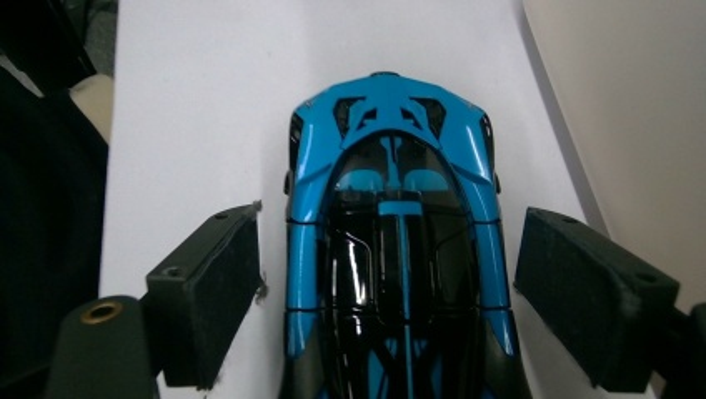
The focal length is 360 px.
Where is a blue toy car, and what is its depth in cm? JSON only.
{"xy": [400, 323], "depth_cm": 7.9}
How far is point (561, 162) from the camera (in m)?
0.140
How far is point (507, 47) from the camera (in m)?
0.161
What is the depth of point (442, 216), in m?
0.086
